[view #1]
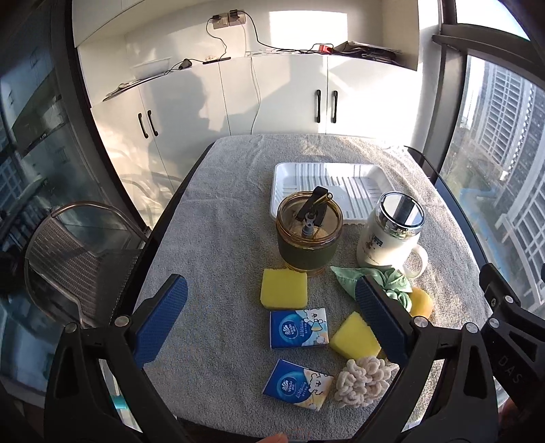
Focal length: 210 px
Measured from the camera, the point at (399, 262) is 11 inches away.
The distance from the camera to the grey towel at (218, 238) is 15 inches.
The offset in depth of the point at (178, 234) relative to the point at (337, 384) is 9 inches.
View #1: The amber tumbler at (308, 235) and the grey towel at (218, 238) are 8 inches apart.
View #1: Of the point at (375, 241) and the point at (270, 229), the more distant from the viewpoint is the point at (270, 229).
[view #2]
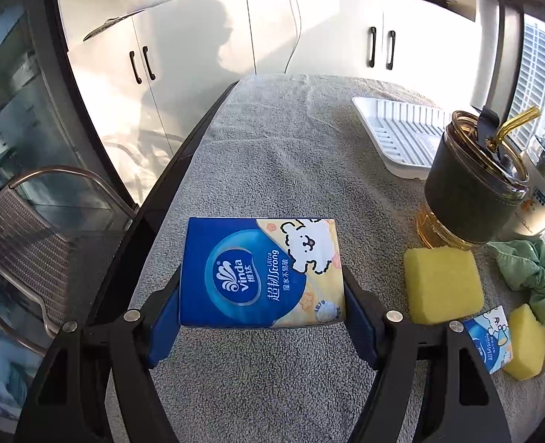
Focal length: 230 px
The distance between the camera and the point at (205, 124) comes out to 14 inches.
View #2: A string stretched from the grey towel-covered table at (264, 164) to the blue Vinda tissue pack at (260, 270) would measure 8 inches.
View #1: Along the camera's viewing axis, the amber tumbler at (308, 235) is 10 inches out.
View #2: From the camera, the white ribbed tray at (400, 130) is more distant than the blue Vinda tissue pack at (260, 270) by 9 inches.
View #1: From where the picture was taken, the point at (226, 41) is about 31 inches away.
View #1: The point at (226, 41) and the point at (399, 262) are 47 inches apart.
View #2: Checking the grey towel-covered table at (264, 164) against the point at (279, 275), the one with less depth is the point at (279, 275).
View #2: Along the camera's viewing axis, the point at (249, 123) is 14 inches out.
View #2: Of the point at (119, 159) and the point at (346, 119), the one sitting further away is the point at (119, 159).
